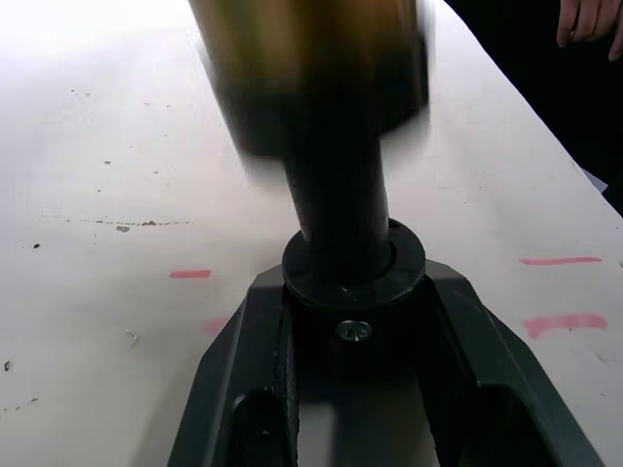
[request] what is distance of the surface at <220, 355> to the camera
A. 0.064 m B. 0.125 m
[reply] A. 0.064 m
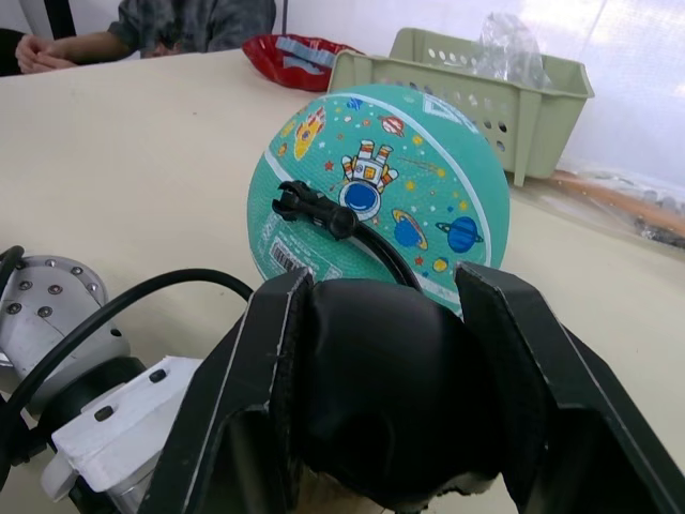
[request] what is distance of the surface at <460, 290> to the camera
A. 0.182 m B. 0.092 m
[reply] B. 0.092 m
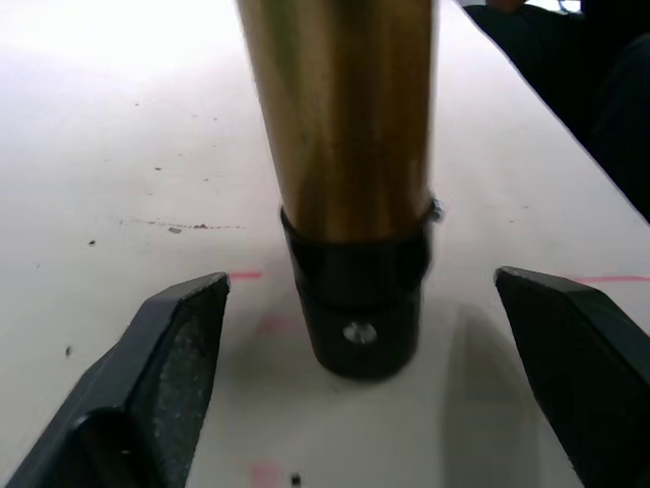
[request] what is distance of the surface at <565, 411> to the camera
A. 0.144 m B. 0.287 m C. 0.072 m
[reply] C. 0.072 m
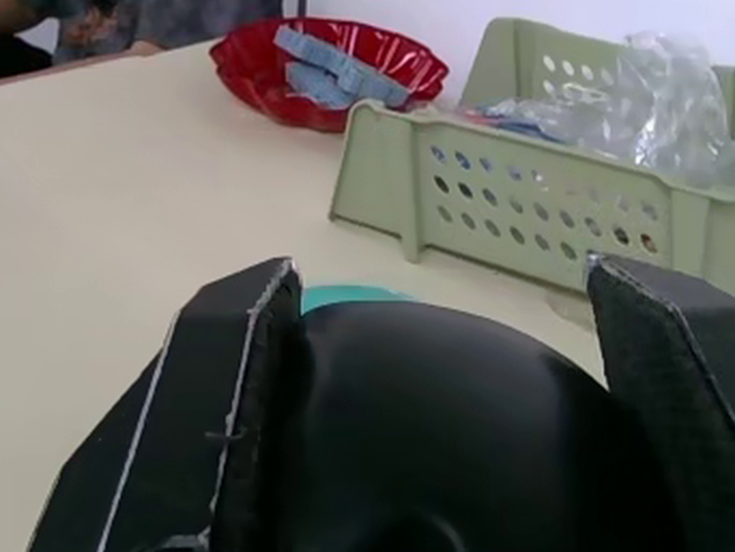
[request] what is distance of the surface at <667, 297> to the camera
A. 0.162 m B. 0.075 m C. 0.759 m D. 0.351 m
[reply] B. 0.075 m
